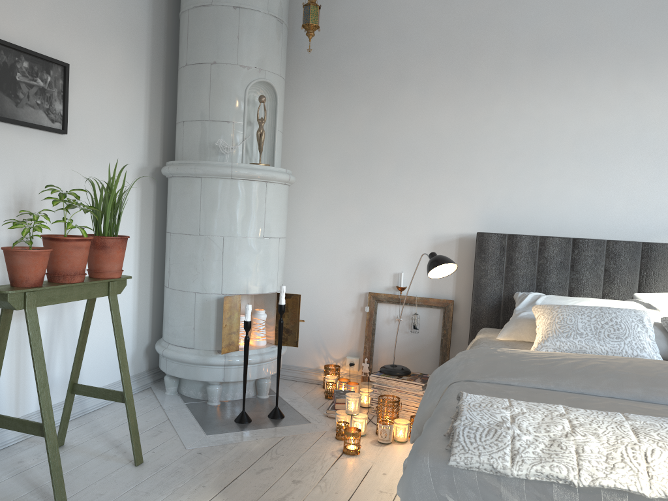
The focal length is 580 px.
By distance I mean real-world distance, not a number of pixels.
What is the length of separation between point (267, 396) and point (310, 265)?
886 millimetres

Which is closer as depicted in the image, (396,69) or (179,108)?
(179,108)

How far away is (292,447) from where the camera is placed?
2.70m

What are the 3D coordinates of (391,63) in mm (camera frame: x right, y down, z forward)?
(349, -1208, 3537)

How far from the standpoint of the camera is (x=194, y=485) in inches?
89.7

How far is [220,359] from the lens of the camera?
315 cm

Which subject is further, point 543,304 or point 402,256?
point 402,256

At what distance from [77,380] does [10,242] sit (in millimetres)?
673

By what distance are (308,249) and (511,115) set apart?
4.85 ft

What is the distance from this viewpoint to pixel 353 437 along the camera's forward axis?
2.65 meters

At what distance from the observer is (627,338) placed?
95.4 inches

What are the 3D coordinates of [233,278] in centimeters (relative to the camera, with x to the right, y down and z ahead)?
(-55, 10, 316)

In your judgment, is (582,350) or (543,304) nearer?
(582,350)

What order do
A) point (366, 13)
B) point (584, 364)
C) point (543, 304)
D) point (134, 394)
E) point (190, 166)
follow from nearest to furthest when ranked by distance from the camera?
point (584, 364) → point (543, 304) → point (190, 166) → point (134, 394) → point (366, 13)

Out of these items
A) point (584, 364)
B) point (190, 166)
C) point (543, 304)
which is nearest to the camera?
point (584, 364)

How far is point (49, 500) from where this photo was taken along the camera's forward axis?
6.89ft

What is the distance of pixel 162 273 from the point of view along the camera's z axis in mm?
3617

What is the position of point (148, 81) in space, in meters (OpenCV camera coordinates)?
(-1.07, -1.04, 3.34)

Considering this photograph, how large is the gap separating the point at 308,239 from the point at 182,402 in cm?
127

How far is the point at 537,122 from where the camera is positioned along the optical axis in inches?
129

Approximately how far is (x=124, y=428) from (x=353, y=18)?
2702mm

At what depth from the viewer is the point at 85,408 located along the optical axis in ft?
9.82

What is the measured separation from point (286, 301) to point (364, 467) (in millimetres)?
1154
